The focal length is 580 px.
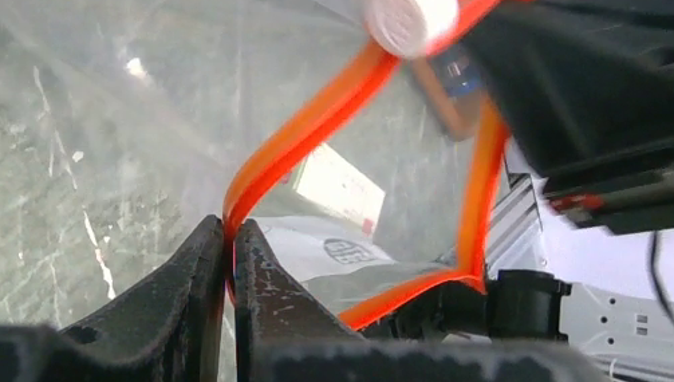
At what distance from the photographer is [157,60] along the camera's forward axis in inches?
16.23

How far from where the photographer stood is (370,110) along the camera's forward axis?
613mm

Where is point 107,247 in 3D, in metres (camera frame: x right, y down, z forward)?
(-0.157, 0.039, 0.382)

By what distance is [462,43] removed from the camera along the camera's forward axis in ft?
0.731

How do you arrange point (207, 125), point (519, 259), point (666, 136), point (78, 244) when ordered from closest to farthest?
point (666, 136) < point (78, 244) < point (207, 125) < point (519, 259)

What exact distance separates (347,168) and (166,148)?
17.2 cm

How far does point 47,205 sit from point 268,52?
0.236 m

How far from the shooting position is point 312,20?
54.6 cm

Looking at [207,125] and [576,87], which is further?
[207,125]

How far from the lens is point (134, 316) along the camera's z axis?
0.261 feet

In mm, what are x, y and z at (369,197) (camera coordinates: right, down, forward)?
(28, 6, 549)

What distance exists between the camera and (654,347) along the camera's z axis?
553 mm

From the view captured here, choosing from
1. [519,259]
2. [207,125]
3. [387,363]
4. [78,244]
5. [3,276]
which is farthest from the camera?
[519,259]

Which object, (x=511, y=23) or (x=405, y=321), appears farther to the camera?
(x=405, y=321)

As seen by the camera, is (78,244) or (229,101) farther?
(229,101)

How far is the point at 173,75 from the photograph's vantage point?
424 mm

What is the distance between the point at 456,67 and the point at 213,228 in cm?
59.3

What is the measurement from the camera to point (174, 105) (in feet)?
1.394

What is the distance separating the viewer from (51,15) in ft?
1.147

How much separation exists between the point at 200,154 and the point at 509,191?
21.14 inches

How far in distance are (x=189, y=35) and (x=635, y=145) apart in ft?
1.092

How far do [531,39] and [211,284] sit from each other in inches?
6.07

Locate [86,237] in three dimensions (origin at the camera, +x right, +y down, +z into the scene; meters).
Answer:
(-0.168, 0.032, 0.369)
